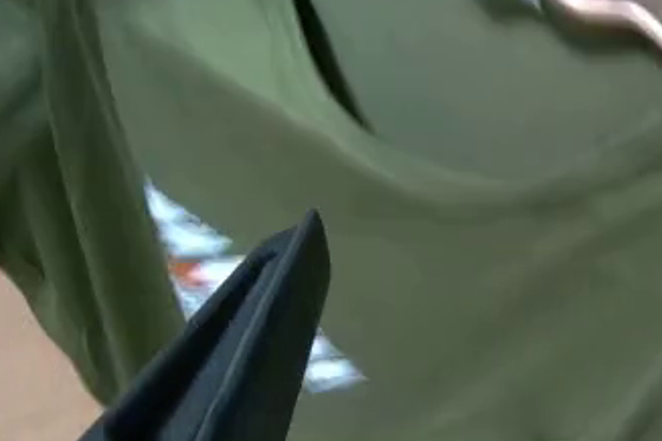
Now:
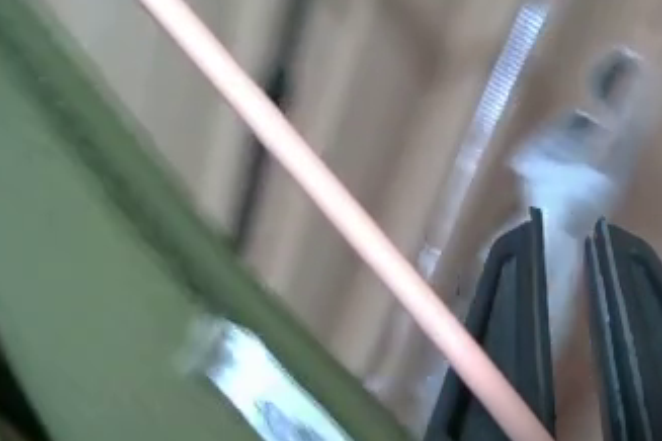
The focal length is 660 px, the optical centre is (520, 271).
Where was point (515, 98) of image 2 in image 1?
out of view
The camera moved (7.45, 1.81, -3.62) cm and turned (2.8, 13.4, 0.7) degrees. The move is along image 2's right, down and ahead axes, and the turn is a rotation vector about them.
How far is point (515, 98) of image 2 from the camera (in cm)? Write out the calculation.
Match in image 1: out of view, so can't triangulate
Depth by eye ~ 73.9 cm
